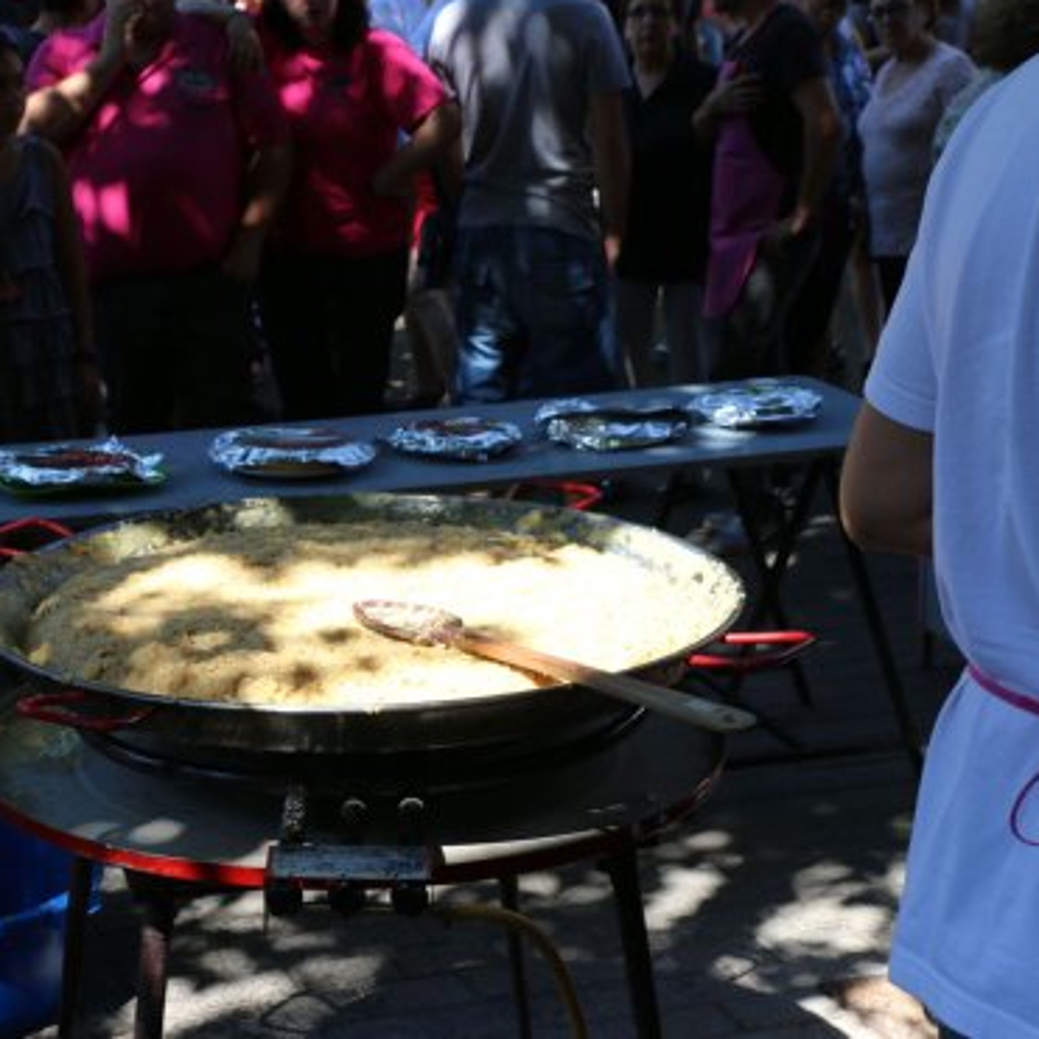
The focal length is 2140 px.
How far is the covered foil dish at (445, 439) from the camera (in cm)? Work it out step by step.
Endpoints: (383, 440), (522, 440)
Actual size ≈ 32.2 cm
Apparent size = 522 − 383 = 139 px
Depth = focal length × actual size ÷ apparent size = 2140 × 32.2 ÷ 139 = 495.7 cm
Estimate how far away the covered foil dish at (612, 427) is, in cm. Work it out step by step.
Endpoints: (535, 422), (688, 425)
Actual size ≈ 36.4 cm
Apparent size = √((688 − 535)² + (425 − 422)²) = 153 px
Depth = focal length × actual size ÷ apparent size = 2140 × 36.4 ÷ 153 = 509.1 cm
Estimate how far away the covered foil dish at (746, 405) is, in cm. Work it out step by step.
Endpoints: (687, 410), (823, 400)
Actual size ≈ 33.0 cm
Apparent size = √((823 − 687)² + (410 − 400)²) = 136 px
Depth = focal length × actual size ÷ apparent size = 2140 × 33.0 ÷ 136 = 519.3 cm
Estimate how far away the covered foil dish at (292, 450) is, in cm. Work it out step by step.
Endpoints: (209, 453), (377, 453)
Actual size ≈ 37.7 cm
Apparent size = 377 − 209 = 168 px
Depth = focal length × actual size ÷ apparent size = 2140 × 37.7 ÷ 168 = 480.2 cm
